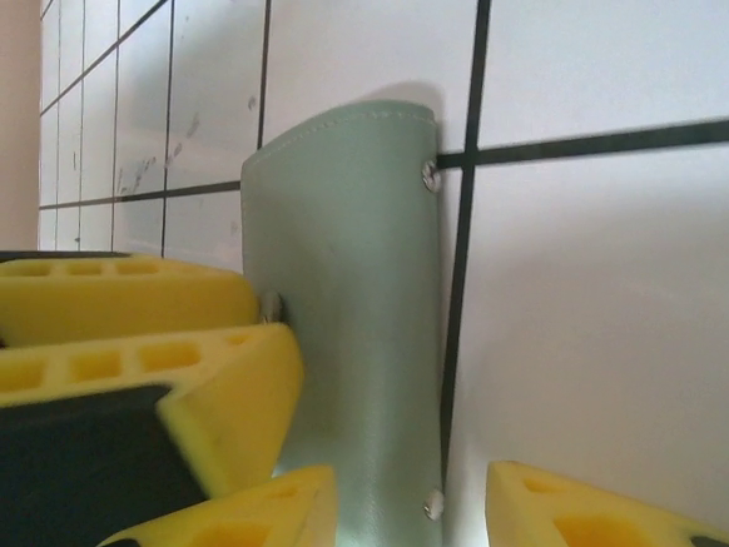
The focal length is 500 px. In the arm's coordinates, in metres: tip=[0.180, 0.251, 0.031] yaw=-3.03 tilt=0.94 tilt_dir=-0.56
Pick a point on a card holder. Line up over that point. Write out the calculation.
Card holder: at (351, 301)
Spot straight below the gripper: (484, 465)
Error right in the image: about -0.023 m
Error up in the image: about 0.037 m
Image right, in the arm's axes = (cos(yaw), sin(yaw)) = (cos(-3.03), sin(-3.03)) = (-0.994, -0.111)
Image up, in the arm's axes = (-sin(yaw), cos(yaw)) = (0.111, -0.994)
Move = error right * image right + error up * image up = -0.023 * (-0.994, -0.111) + 0.037 * (0.111, -0.994) = (0.027, -0.034) m
Goal = tip + move = (0.180, 0.251) + (0.027, -0.034) = (0.207, 0.217) m
Distance to move = sqrt(0.027^2 + (-0.034)^2) = 0.043 m
Lined up already (within 0.02 m)? 0.043 >= 0.02, so no
